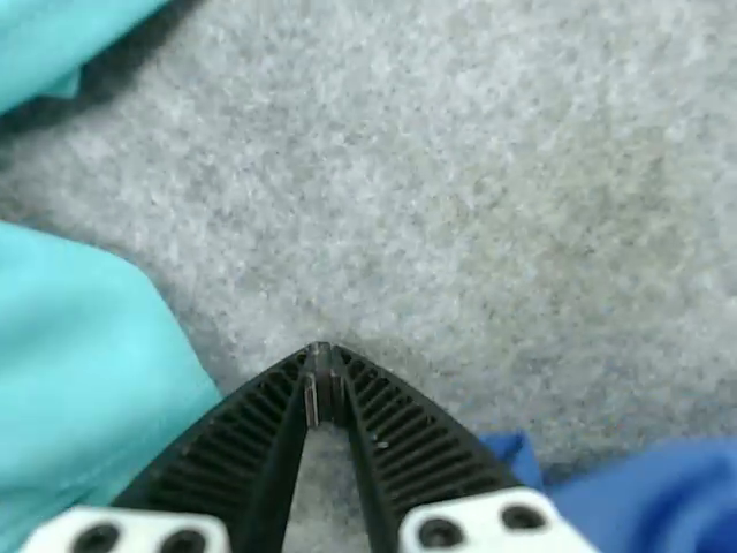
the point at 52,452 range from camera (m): 0.083
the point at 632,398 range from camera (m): 0.135
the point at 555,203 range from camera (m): 0.125
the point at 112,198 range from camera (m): 0.112
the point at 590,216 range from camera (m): 0.127
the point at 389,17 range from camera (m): 0.114
